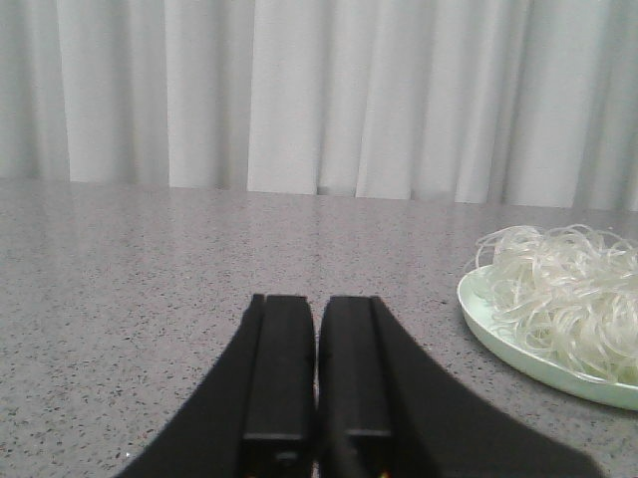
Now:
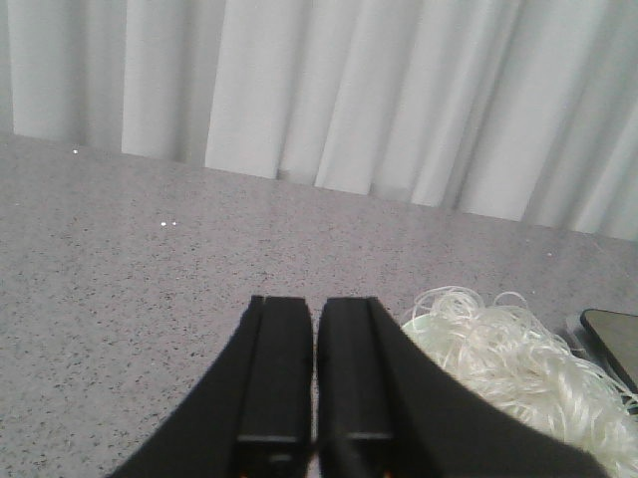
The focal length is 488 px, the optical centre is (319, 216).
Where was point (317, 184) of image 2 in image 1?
[358, 195]
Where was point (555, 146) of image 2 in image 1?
[593, 127]
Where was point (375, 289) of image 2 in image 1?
[432, 261]
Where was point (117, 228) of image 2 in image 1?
[170, 236]
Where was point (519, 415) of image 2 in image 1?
[611, 304]
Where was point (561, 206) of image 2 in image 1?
[612, 189]
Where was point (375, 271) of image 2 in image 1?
[429, 249]
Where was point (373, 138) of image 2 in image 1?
[407, 142]
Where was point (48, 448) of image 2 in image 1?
[120, 386]
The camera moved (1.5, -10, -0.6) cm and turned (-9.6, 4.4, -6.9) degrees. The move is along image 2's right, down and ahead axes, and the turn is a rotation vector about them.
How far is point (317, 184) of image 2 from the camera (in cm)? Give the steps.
Same point in image 1: (358, 195)
Lens distortion: small
Without the rotation = (358, 195) rotated by (9.6, -4.4, 6.9) degrees = (328, 115)
Disparity in y = 115 - 184 = -69 px
Pixels from centre = 115 - 216 = -101 px
Depth = (focal length × move down - pixels from centre × move ahead) / disparity = (488 × (-10) - (-101) × (-0.6)) / (-69) = (-4880 - 60.6) / (-69) = -4940.6 / (-69) = 71.6 cm
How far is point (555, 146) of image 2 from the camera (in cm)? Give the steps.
Same point in image 1: (593, 127)
Lens distortion: small
Without the rotation = (593, 127) rotated by (9.6, -4.4, 6.9) degrees = (569, 77)
Disparity in y = 77 - 146 = -69 px
Pixels from centre = 77 - 216 = -139 px
Depth = (focal length × move down - pixels from centre × move ahead) / disparity = (488 × (-10) - (-139) × (-0.6)) / (-69) = (-4880 - 83.4) / (-69) = -4963.4 / (-69) = 71.9 cm
